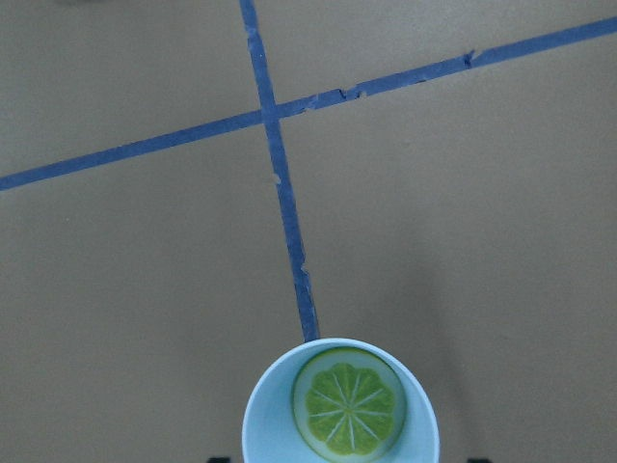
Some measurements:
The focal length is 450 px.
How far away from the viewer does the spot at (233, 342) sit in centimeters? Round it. In camera coordinates, the spot at (233, 342) has a depth of 27 cm.
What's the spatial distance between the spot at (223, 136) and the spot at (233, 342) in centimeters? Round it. Measured in 3D, the distance from the spot at (223, 136) to the spot at (233, 342) is 13 cm.
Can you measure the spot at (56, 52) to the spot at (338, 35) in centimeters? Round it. Measured point to point, the spot at (56, 52) and the spot at (338, 35) are 21 cm apart.
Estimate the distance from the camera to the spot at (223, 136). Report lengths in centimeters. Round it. Measured from the camera, the spot at (223, 136) is 29 cm away.
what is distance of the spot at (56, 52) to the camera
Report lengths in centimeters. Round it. From the viewpoint of this photo, the spot at (56, 52) is 32 cm away.
